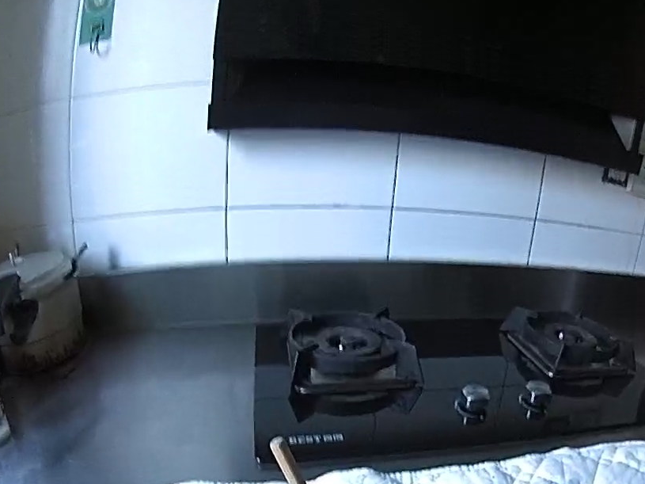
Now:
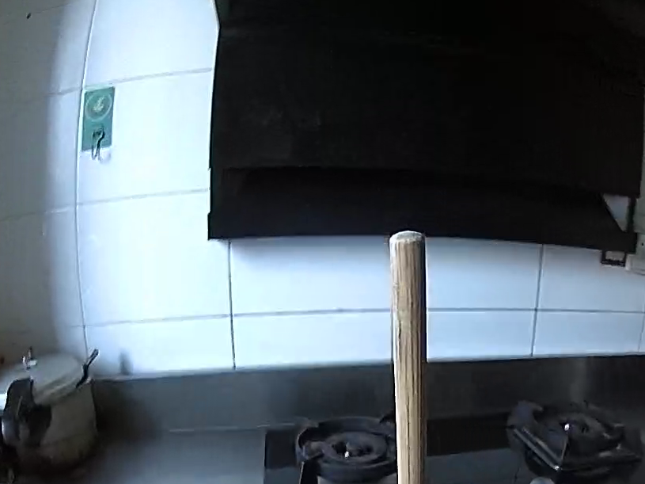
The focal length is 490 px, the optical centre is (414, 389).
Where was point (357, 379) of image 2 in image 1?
[353, 275]
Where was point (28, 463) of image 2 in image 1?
[13, 362]
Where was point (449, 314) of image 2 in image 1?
[449, 216]
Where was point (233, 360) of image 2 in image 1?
[226, 253]
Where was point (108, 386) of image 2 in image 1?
[95, 282]
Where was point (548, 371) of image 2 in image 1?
[544, 281]
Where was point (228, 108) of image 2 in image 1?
[237, 0]
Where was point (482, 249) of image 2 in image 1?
[485, 155]
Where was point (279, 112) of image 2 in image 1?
[290, 5]
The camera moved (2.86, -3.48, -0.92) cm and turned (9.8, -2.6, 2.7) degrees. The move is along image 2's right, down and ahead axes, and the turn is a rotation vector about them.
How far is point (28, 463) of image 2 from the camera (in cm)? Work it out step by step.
Match in image 1: (13, 362)
Lens distortion: too large to triangulate
Depth ≈ 67.0 cm
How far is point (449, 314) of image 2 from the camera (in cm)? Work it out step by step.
Match in image 1: (449, 216)
Lens distortion: too large to triangulate
Depth ≈ 101.5 cm
